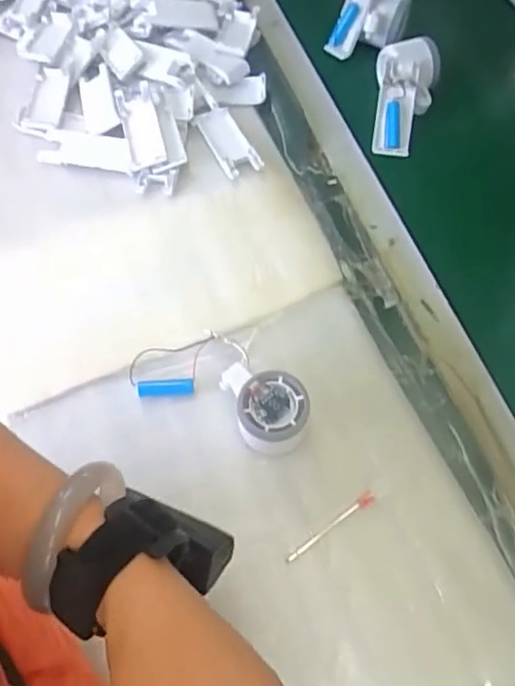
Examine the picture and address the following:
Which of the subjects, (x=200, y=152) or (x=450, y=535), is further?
(x=200, y=152)

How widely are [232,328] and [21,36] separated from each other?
469 millimetres

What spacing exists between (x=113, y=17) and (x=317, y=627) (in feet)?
2.285

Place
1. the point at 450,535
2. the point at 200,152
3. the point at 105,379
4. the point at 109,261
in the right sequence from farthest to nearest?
1. the point at 200,152
2. the point at 109,261
3. the point at 105,379
4. the point at 450,535

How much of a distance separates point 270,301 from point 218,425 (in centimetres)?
13.2

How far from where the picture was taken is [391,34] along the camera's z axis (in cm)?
73.0

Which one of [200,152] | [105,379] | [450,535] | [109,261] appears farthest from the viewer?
[200,152]

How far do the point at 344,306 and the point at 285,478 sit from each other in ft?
0.581

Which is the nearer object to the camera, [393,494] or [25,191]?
[393,494]

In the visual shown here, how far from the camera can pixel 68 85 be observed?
2.191 feet

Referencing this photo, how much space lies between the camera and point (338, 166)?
0.660m

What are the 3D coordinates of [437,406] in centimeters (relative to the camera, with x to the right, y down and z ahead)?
(16.3, 5.8, 53.9)

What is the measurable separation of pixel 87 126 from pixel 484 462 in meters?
0.533

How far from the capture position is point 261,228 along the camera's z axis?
23.62 inches

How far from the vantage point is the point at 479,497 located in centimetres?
49.7

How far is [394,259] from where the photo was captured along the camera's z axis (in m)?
0.605

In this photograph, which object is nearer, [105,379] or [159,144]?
[105,379]

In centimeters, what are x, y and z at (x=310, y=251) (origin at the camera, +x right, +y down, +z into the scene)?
(5.3, -9.0, 58.7)

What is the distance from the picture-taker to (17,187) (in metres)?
0.637

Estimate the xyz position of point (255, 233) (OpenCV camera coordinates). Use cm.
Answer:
(-0.2, -11.0, 59.7)

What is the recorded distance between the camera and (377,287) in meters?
0.588

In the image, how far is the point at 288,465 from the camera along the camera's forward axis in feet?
1.656

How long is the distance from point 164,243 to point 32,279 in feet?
0.439
